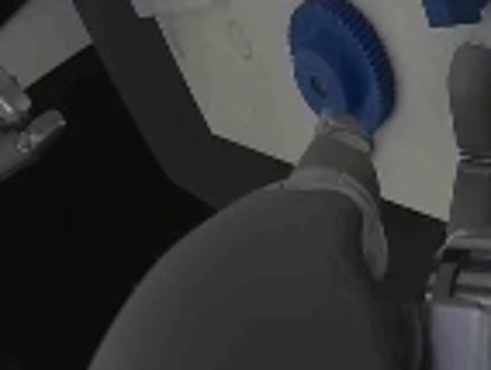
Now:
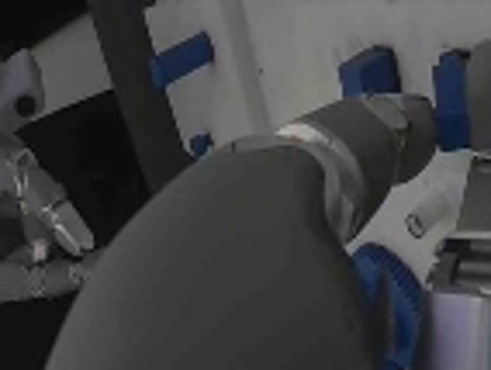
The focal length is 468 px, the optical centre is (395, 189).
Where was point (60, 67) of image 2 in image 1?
[35, 34]
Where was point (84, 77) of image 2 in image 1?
[61, 38]
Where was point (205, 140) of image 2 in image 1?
out of view
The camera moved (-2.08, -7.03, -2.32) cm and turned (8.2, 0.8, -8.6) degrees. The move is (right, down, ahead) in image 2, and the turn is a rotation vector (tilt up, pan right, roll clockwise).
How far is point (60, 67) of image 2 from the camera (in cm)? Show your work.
Same point in image 1: (35, 34)
Lens distortion: too large to triangulate
Depth by eye ~ 122.3 cm
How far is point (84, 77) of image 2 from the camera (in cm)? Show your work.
Same point in image 1: (61, 38)
Lens distortion: too large to triangulate
Depth by eye ~ 128.3 cm
